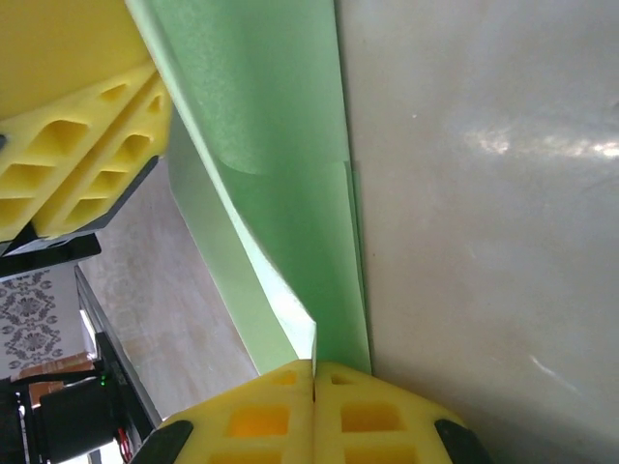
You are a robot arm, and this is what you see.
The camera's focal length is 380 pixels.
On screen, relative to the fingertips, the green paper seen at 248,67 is higher.
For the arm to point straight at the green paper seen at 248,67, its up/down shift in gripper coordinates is 7.0 centimeters up.
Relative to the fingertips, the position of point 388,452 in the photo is lower.
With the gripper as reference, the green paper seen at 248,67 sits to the left.
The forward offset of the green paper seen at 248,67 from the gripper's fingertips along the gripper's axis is 1.0 centimeters.
